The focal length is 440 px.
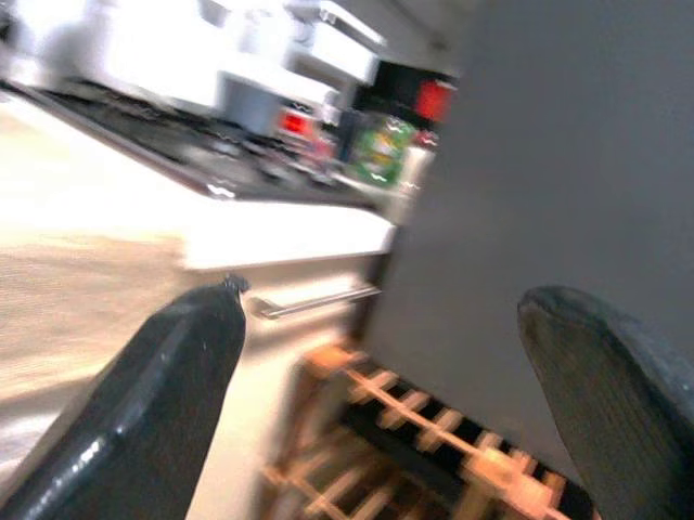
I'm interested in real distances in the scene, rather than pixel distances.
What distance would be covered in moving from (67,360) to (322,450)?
0.43 metres

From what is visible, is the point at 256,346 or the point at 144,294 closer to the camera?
the point at 144,294

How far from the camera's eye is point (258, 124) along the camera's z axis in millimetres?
821

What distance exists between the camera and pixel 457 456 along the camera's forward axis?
18.94 inches

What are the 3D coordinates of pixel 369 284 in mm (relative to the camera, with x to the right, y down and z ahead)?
(26, 31, 552)

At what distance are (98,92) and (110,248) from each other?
469 millimetres

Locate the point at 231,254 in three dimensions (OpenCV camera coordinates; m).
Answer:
(-0.093, -0.004, 0.353)

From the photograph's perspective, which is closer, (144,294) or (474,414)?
(144,294)

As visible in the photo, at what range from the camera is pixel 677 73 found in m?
0.36

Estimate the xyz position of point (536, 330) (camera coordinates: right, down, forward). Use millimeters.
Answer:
(39, 15, 92)

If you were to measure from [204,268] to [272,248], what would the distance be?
7.3 centimetres

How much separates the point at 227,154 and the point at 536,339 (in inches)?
19.28

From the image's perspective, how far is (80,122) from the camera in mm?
522

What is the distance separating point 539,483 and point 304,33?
86.9cm

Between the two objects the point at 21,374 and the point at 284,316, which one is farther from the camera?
the point at 284,316

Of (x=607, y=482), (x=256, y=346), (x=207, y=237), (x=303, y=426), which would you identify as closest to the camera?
(x=607, y=482)

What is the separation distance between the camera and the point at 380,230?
51.0 cm

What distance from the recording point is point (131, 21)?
1.824 ft

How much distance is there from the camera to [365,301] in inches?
22.15

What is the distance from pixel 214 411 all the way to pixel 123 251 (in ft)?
0.69

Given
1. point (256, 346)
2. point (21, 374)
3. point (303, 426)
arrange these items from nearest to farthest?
point (21, 374)
point (256, 346)
point (303, 426)

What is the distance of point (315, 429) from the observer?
0.57 m

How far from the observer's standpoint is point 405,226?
51.5 cm
